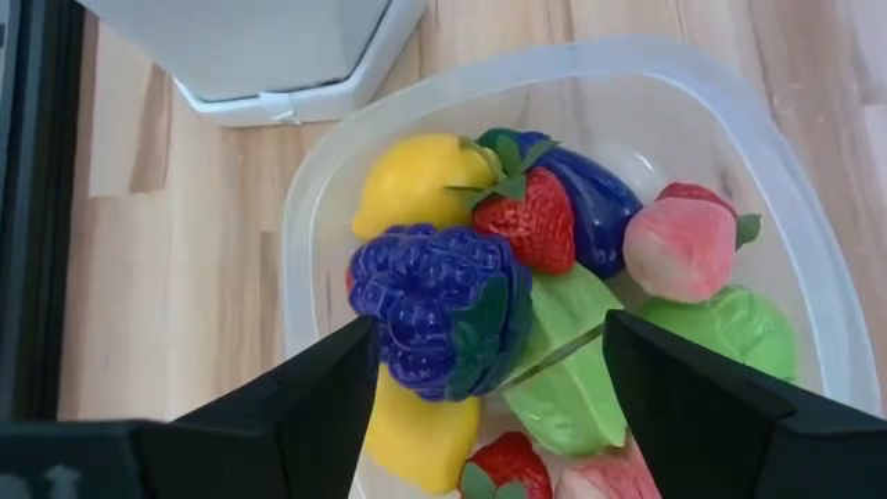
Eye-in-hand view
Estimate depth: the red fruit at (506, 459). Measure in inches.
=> 5.6 inches
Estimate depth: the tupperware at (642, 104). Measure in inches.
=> 7.7 inches
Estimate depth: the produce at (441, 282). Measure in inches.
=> 4.3 inches
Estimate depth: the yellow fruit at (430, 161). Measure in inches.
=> 5.9 inches
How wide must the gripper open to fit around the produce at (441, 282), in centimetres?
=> 4.7 centimetres
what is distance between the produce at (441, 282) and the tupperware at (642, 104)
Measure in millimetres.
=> 142 millimetres
